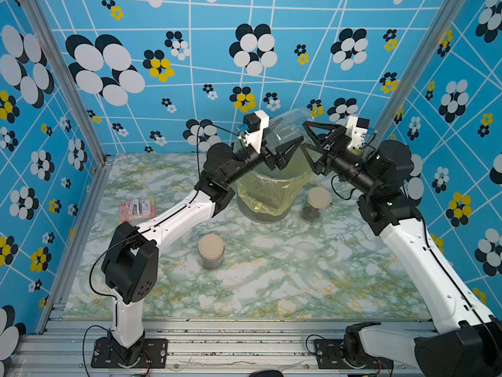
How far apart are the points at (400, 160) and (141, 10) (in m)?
0.792
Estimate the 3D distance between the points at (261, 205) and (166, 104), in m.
0.536
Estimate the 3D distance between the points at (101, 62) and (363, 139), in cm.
84.7
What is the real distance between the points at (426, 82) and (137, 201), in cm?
107.9
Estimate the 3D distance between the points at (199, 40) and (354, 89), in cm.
58.4
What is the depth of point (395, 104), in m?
1.014
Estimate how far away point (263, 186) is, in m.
0.797
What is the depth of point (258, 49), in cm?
91.2
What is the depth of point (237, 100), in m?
1.056
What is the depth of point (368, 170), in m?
0.543
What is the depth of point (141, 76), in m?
0.973
